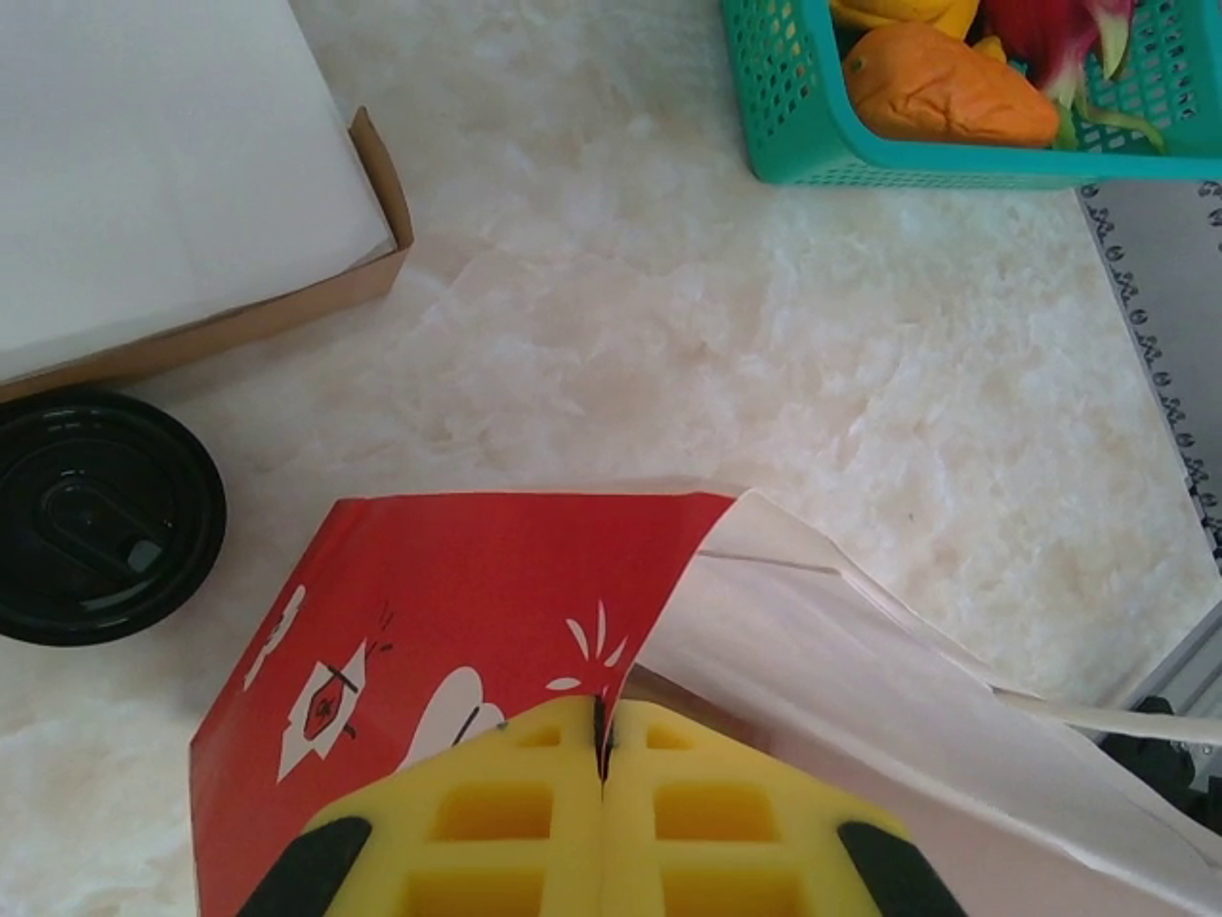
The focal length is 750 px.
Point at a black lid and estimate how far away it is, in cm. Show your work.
Location: (111, 495)
Edge pixels: (112, 394), (112, 639)
Span in pixels = 639 − 394 = 245 px
True span ≈ 8.8 cm
Depth = focal length × true span / span in pixels = 750 × 8.8 / 245 = 26.9 cm
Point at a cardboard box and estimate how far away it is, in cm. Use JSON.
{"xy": [239, 325], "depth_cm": 28.7}
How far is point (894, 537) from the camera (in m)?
0.47
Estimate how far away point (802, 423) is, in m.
0.44
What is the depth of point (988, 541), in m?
0.50
